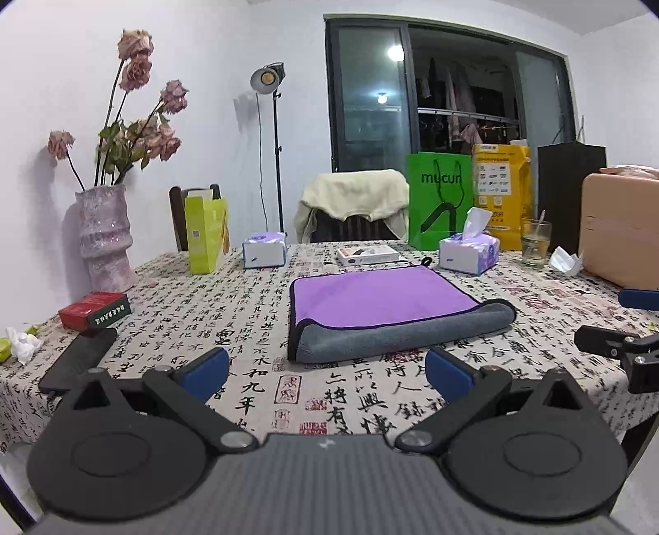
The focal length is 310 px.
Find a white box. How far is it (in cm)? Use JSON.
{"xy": [355, 255], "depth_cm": 70.1}
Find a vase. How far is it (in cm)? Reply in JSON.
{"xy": [106, 238], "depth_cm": 52.3}
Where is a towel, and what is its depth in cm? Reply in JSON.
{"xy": [374, 196], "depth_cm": 161.5}
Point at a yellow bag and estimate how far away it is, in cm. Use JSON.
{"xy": [502, 168], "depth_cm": 73.0}
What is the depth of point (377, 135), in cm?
219.3
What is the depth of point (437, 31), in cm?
190.4
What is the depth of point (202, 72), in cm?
117.1
